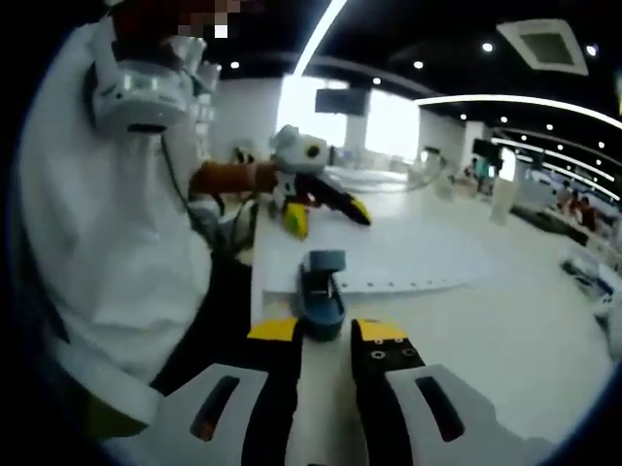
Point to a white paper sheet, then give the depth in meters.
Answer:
[398, 254], 0.242 meters

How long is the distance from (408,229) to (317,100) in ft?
7.940

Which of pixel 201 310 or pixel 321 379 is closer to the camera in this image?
pixel 321 379

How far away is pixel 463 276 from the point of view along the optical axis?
199 mm

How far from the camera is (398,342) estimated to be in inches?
3.07

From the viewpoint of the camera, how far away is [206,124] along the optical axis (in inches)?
116.00

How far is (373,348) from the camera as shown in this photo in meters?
0.075

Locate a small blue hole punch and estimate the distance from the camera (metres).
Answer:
(322, 289), 0.145 metres

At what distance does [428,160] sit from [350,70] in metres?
4.405

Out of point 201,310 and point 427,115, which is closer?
point 201,310

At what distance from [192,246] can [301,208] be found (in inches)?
7.88

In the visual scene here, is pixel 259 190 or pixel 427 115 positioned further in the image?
pixel 427 115

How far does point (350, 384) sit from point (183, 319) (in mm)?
229

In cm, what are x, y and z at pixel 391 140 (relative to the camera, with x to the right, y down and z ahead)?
(173.0, -217.3, 470.5)

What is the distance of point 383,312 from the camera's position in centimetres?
15.0

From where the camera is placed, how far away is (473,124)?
14.091ft

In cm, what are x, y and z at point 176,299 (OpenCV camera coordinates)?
(-19.4, 9.8, 21.2)

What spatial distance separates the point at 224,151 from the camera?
396.0 cm

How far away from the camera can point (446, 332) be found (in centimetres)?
12.5
